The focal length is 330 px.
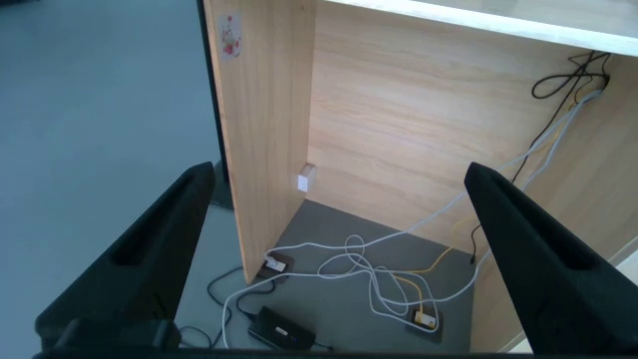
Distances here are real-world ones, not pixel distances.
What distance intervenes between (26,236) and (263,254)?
907 mm

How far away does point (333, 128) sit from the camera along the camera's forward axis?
3.654ft

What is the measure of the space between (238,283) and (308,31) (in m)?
0.816

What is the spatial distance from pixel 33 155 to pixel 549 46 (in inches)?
79.73

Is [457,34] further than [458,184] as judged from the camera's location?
No

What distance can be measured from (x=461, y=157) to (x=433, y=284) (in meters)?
0.450

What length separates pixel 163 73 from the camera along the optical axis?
201.7cm

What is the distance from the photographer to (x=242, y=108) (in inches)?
28.14

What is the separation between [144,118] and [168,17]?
1210 mm

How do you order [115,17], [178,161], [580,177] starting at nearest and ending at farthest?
[580,177]
[178,161]
[115,17]

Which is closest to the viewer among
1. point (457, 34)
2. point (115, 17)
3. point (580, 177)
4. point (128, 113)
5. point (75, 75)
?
point (580, 177)

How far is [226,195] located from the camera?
1365 millimetres

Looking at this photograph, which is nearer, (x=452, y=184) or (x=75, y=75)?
(x=452, y=184)

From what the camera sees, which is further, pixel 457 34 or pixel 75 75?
pixel 75 75

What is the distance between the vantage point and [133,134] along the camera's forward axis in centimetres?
166.2

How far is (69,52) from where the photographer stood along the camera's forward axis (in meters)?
2.178

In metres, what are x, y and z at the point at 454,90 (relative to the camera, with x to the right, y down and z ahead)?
(0.374, -0.269, 0.902)

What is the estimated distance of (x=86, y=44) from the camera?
224.9 cm

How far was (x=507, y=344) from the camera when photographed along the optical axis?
0.814 metres

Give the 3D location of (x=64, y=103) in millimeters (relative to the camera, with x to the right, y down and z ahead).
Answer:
(-1386, -473, 1824)

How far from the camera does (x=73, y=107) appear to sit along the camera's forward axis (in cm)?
179.8

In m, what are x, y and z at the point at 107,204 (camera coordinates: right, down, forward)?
(-0.858, 0.065, 1.363)

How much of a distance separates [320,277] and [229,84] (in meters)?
0.747
